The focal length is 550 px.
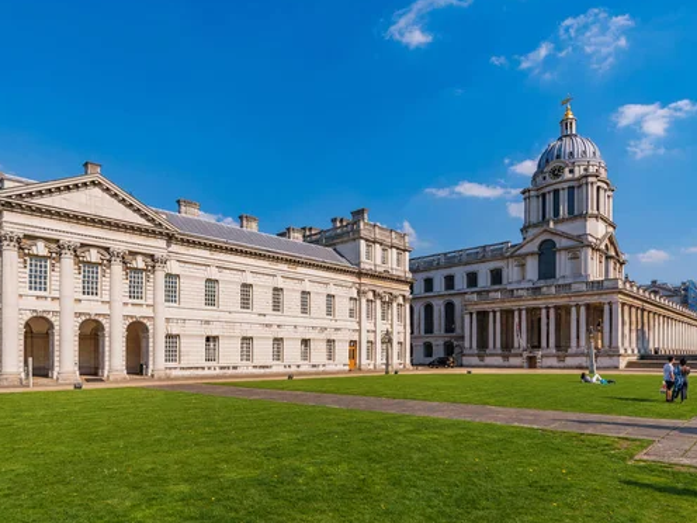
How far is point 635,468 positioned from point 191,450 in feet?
25.6

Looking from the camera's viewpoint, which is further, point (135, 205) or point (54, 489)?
point (135, 205)

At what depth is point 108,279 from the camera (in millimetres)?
34613

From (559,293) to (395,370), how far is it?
86.1ft

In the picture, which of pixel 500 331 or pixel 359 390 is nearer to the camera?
pixel 359 390

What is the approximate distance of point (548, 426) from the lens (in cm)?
1373

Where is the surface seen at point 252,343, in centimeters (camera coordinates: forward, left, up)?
(4399, 784, -669)

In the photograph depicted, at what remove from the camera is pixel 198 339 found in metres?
39.9

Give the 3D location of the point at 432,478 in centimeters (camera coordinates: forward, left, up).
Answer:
(836, -126, -330)

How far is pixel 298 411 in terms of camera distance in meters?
16.6

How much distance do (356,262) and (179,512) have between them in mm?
48215

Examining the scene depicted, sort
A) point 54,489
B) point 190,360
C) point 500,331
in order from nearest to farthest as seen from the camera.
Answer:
1. point 54,489
2. point 190,360
3. point 500,331

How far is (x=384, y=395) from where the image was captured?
2250 centimetres

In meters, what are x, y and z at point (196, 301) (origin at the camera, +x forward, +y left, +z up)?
(40.12, 11.37, -2.99)

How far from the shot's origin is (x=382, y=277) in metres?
57.1

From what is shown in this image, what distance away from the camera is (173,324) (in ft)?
126

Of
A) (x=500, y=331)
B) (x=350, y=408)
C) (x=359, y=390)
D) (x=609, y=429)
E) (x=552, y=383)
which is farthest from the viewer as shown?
(x=500, y=331)

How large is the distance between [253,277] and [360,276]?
13304 mm

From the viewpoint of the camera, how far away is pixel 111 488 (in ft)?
25.0

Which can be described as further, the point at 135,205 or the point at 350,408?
the point at 135,205

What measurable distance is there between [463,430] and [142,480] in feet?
24.7

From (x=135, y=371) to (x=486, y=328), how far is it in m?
51.4

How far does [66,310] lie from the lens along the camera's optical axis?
1253 inches
